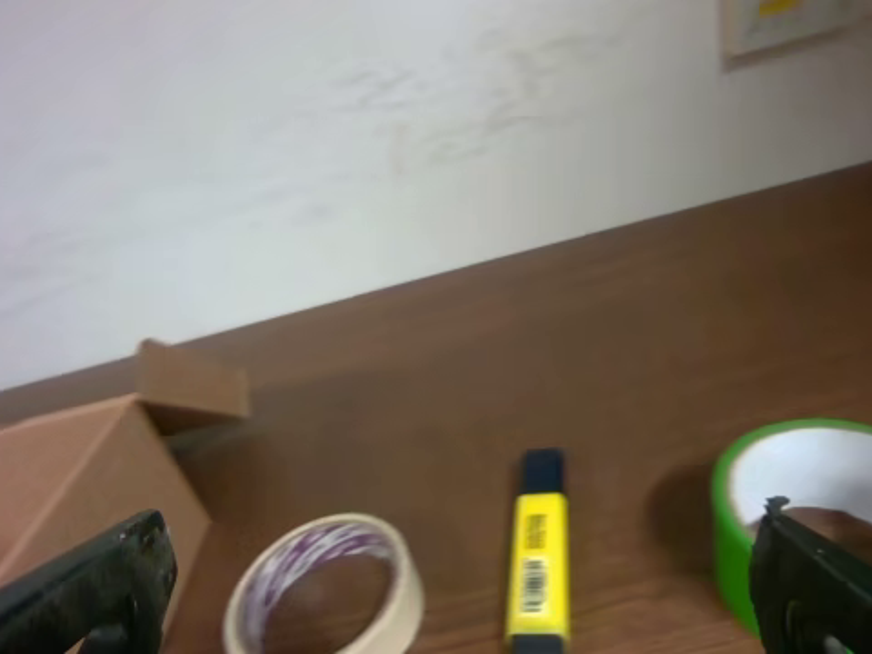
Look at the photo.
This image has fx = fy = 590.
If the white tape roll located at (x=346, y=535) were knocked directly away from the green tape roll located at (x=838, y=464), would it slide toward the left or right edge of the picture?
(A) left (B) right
A
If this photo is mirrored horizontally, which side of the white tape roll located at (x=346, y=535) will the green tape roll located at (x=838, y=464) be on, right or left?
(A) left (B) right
A
